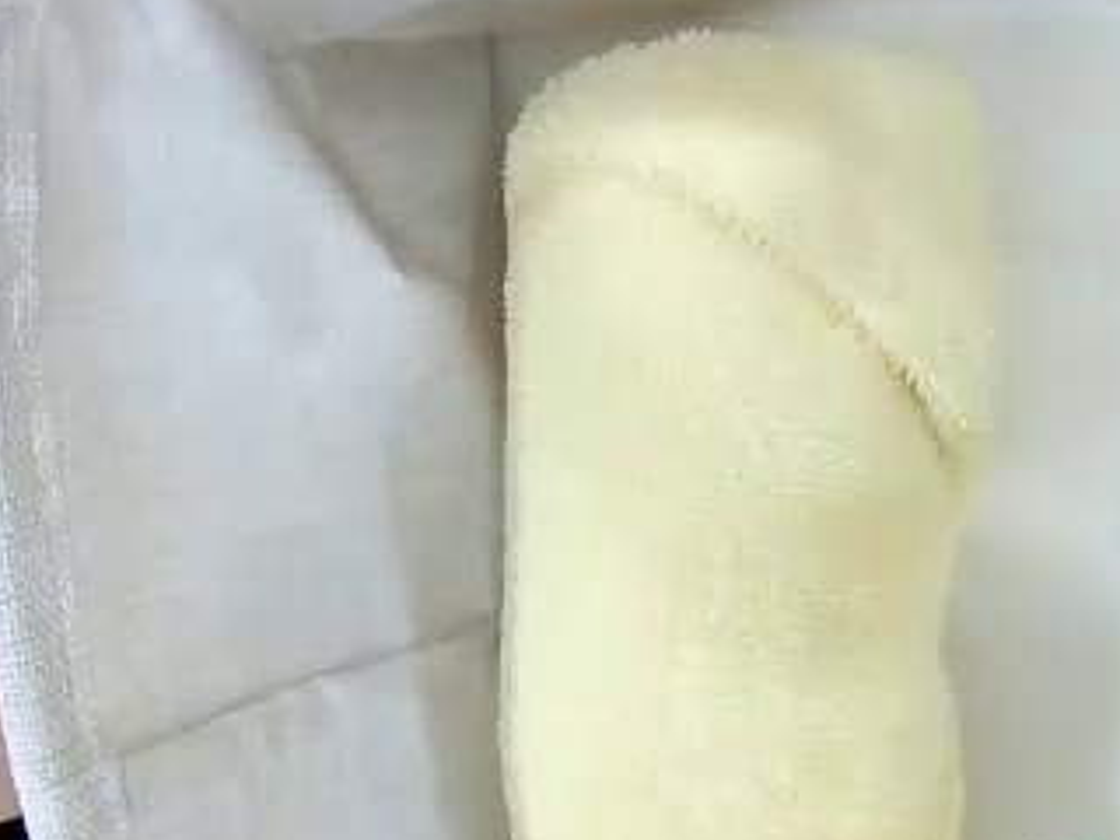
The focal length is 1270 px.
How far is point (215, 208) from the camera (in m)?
0.18
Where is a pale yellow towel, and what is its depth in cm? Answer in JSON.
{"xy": [747, 635], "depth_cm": 18.7}
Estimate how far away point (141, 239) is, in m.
0.17
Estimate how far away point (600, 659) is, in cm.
19.6
